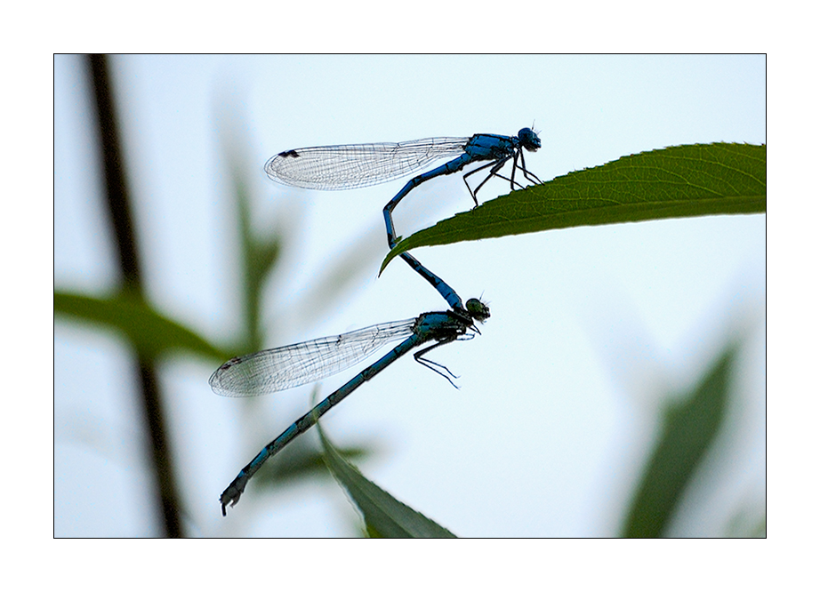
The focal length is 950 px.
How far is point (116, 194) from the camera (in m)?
0.116
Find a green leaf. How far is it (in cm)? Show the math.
Position in the image: (616, 194)
Edge pixels: (387, 255), (763, 167)
Size in the image = √((763 − 387)² + (255 − 167)²) = 386 px
True size ≈ 3.6 cm
Depth = focal length × true size / size in the image = 950 × 3.6 / 386 = 8.9 cm
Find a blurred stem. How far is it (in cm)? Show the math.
Position in the image: (134, 286)
Edge pixels: (95, 55), (173, 535)
Size in the image = √((173 − 95)² + (535 − 55)²) = 486 px
True size ≈ 6.0 cm
Depth = focal length × true size / size in the image = 950 × 6.0 / 486 = 11.7 cm
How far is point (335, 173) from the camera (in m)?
0.163
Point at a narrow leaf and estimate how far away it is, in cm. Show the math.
Position in the image: (680, 450)
Edge pixels: (636, 535), (735, 343)
Size in the image = √((735 − 636)² + (535 − 343)²) = 216 px
True size ≈ 2.6 cm
Depth = focal length × true size / size in the image = 950 × 2.6 / 216 = 11.4 cm
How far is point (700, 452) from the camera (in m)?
0.113
